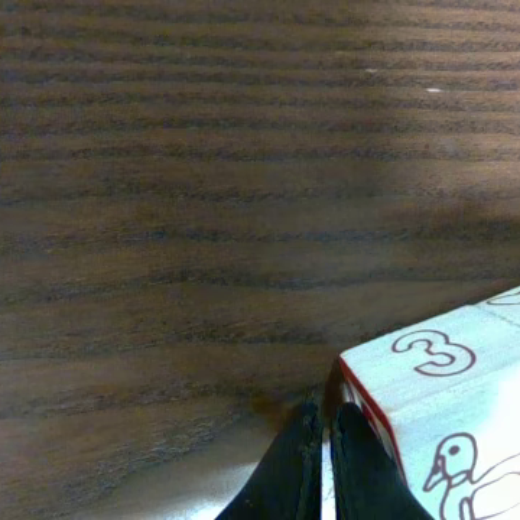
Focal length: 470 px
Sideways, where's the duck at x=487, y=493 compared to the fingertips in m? Right 0.03 m
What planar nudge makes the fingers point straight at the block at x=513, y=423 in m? Right 0.03 m, then up 0.01 m
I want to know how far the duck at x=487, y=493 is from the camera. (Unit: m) 0.08 m
